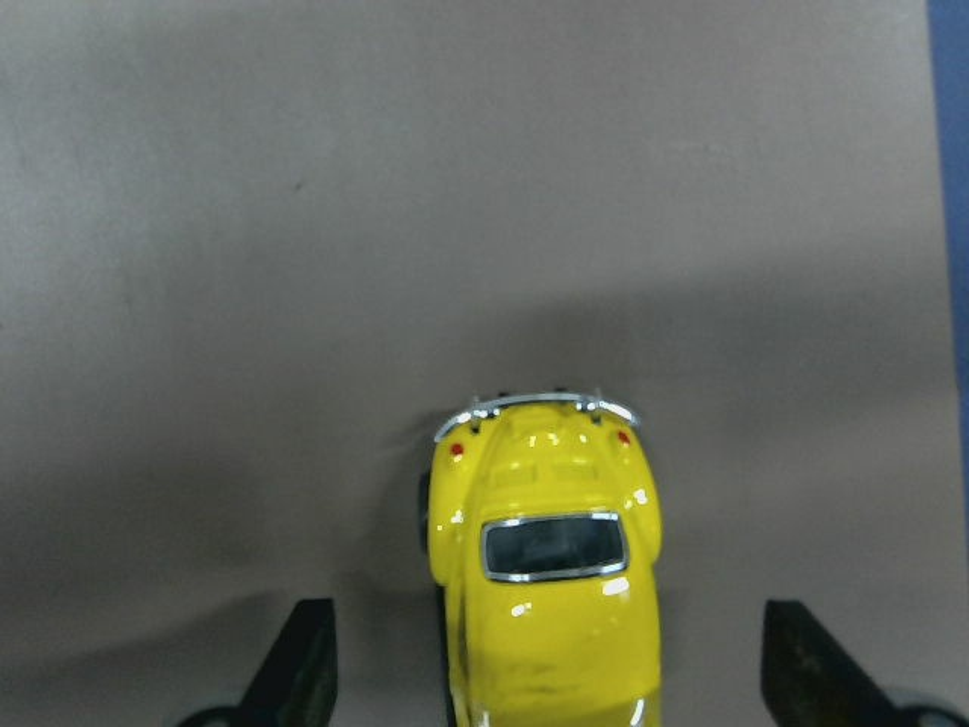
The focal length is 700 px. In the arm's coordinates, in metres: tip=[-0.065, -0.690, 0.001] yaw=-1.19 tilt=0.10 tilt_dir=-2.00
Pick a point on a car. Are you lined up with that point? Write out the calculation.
Car: pixel (542, 521)
Spot straight below the gripper: (542, 617)
Error right in the image ≈ -0.004 m
Error up in the image ≈ 0.035 m
Image right, in the arm's axes = (cos(yaw), sin(yaw)) = (cos(-1.19), sin(-1.19)) = (0.372, -0.928)
Image up, in the arm's axes = (-sin(yaw), cos(yaw)) = (0.928, 0.372)
Move = error right × image right + error up × image up = -0.004 × (0.372, -0.928) + 0.035 × (0.928, 0.372) = (0.031, 0.017) m
Goal = tip + move = (-0.065, -0.690) + (0.031, 0.017) = (-0.034, -0.673) m
Length of the move = √(0.031² + 0.017²) = 0.035 m
Lined up (within 0.02 m)? 0.035 ≥ 0.02, so no
